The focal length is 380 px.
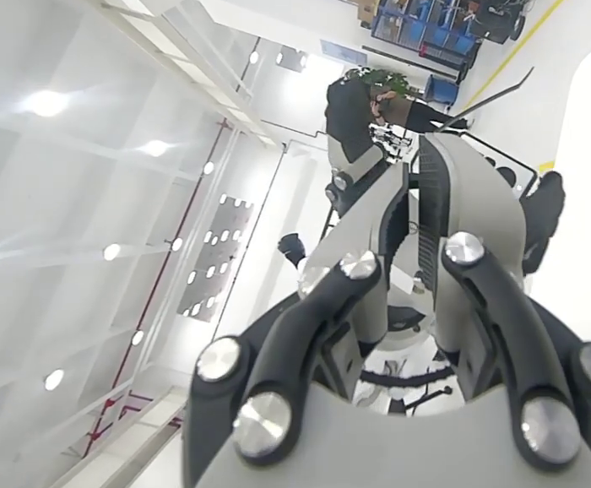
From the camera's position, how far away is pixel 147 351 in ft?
22.296

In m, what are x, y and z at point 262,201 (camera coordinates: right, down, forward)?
(-0.481, -0.752, 6.661)

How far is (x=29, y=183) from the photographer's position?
173.49 inches

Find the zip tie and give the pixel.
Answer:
(500, 92)

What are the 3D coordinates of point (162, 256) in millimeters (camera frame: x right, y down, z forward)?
(-1839, 75, 6641)

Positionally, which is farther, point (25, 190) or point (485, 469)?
point (25, 190)

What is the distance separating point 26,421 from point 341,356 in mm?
6511

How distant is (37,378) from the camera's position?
5.554 metres

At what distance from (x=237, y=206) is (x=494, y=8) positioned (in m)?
4.933

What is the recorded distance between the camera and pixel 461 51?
419.0 cm

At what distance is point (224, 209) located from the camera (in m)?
6.769

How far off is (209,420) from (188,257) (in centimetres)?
679.9

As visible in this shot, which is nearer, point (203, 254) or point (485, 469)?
point (485, 469)

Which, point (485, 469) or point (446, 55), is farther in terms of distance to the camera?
point (446, 55)

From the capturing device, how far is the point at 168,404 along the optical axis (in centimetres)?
697.7

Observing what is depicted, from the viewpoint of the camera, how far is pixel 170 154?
18.949 feet

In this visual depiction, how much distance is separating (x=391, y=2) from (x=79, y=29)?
322.6 cm

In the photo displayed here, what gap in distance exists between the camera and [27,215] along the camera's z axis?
454.8 centimetres
